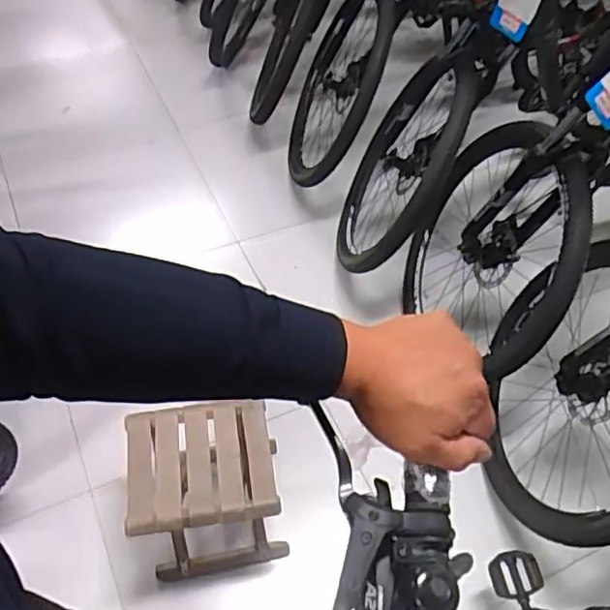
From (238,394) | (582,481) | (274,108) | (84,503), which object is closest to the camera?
(238,394)

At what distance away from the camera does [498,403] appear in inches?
59.16

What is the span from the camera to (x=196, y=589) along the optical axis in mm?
1347

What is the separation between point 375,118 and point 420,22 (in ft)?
1.40

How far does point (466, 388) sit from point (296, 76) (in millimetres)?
2129

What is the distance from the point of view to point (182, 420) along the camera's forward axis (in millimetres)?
1299

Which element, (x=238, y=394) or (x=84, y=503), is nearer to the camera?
(x=238, y=394)

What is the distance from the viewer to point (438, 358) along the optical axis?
1.426 ft

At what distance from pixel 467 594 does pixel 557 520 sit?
0.28 m

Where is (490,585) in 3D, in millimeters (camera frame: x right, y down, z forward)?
(393, 594, 1330)

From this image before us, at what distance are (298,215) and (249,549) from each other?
1254 mm

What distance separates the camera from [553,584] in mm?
1393

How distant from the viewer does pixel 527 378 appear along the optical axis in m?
1.54

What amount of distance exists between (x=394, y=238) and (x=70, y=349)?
118.6 centimetres

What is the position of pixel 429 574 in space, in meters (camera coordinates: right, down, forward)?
(0.075, 0.161, 0.376)

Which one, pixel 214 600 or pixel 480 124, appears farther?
pixel 480 124

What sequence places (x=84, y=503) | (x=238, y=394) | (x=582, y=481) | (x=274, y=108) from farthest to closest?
(x=274, y=108) > (x=84, y=503) > (x=582, y=481) > (x=238, y=394)

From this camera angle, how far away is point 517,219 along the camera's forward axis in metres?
1.49

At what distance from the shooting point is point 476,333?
1737mm

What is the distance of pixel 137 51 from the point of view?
94.86 inches

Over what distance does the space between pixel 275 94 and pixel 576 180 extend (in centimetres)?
106.7

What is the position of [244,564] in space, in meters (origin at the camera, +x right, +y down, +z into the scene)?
(-0.132, 0.569, 1.373)
